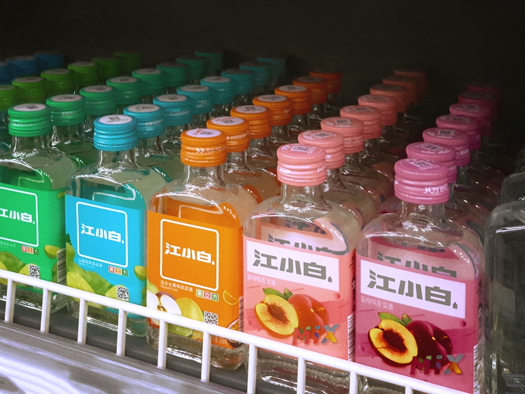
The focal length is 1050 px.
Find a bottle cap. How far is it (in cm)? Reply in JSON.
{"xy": [435, 155], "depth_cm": 63.7}
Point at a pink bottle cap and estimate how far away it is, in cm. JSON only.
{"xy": [420, 181], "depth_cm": 59.6}
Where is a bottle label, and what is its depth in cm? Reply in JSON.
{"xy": [301, 287], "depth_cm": 64.0}
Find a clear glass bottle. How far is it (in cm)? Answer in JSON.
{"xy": [203, 231], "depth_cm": 66.0}
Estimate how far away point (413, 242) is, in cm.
62.7
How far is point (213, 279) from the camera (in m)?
0.666
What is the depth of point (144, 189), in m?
0.708
